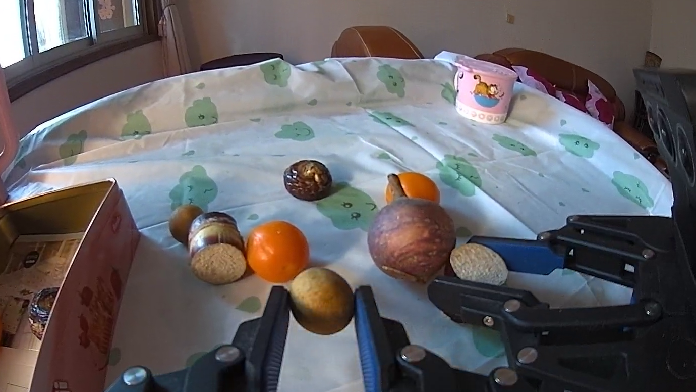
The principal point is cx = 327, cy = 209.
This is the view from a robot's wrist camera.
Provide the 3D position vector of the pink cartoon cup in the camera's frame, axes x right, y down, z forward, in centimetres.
(23.5, -18.9, 36.7)

